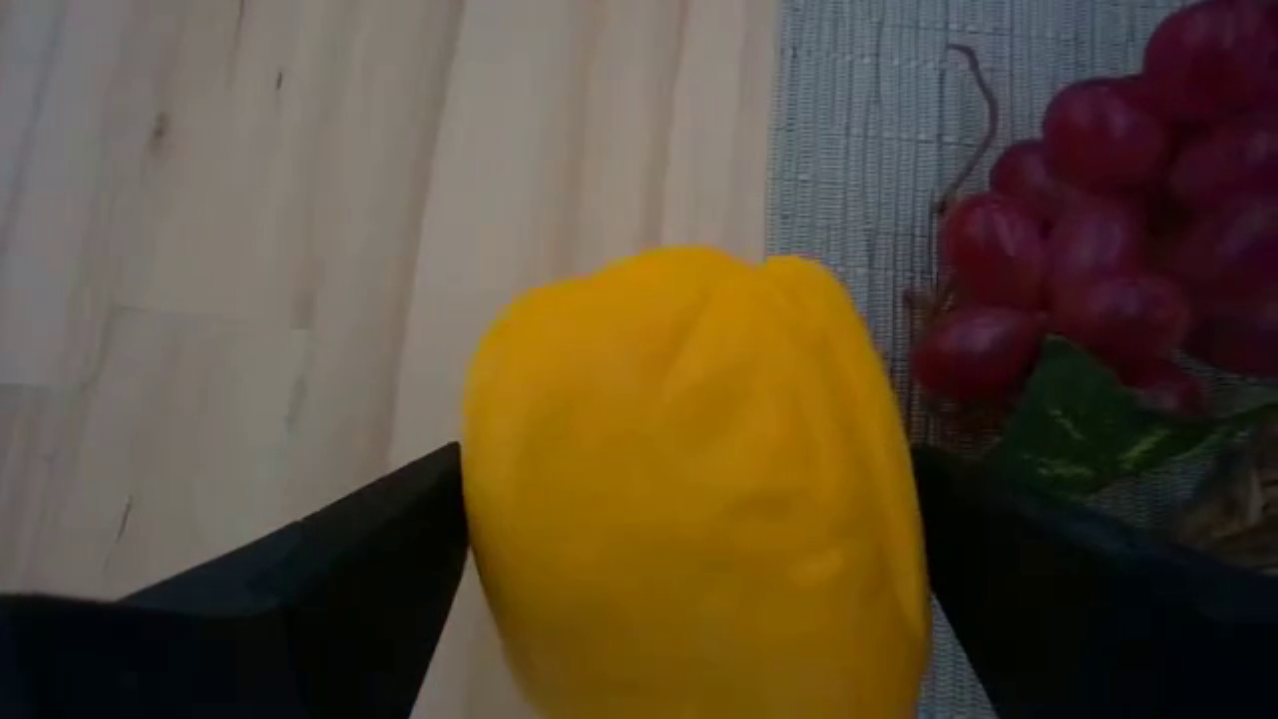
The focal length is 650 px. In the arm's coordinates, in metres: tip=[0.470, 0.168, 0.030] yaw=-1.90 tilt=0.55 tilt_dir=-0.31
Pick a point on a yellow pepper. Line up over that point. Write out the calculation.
Yellow pepper: pixel (693, 510)
Spot straight below the gripper: (704, 478)
Offset right in the image: about -0.004 m
Offset up in the image: about -0.004 m
Image right, in the arm's axes = (cos(yaw), sin(yaw)) = (cos(-1.90), sin(-1.90)) = (-0.323, -0.946)
Image up, in the arm's axes = (-sin(yaw), cos(yaw)) = (0.946, -0.323)
Move = offset right * image right + offset up * image up = -0.004 * (-0.323, -0.946) + (-0.004) * (0.946, -0.323) = (-0.002, 0.005) m
Target = tip + move = (0.470, 0.168) + (-0.002, 0.005) = (0.468, 0.173) m
Length of the move = sqrt((-0.002)^2 + 0.005^2) = 0.005 m
Lined up before the move (within 0.02 m)? 0.005 < 0.02, so yes
